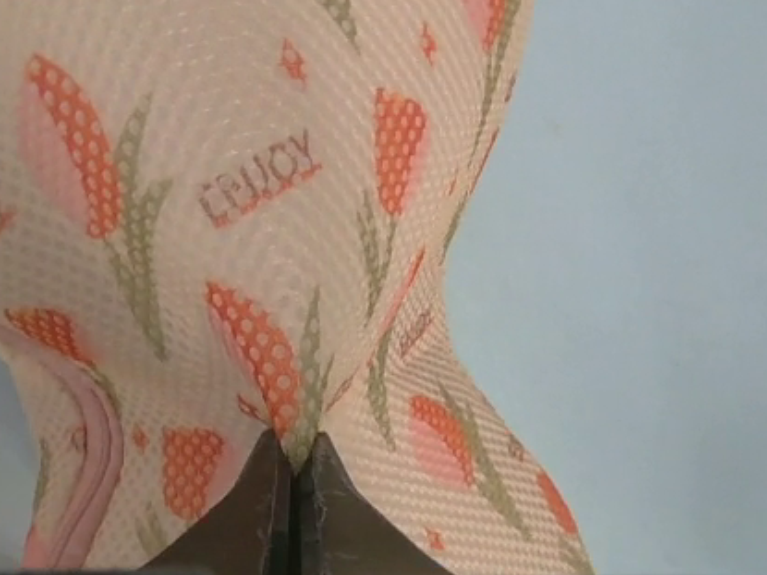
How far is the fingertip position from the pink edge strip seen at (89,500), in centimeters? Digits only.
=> 5.0
